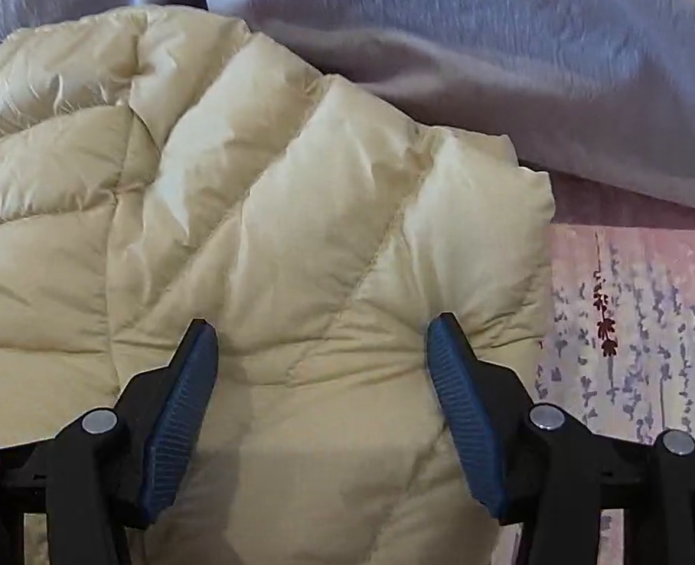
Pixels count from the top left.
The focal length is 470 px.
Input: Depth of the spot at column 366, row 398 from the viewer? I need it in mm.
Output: Estimated at 117 mm.
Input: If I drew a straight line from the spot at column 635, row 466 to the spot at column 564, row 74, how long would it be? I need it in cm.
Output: About 15.4 cm, straight-line.
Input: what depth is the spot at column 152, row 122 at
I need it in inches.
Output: Estimated at 5.5 in.
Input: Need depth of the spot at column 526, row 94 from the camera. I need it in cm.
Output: It's roughly 16.8 cm from the lens.
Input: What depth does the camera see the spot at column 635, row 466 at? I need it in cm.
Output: I'd say 6.9 cm.
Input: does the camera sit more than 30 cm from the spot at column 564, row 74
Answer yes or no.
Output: No
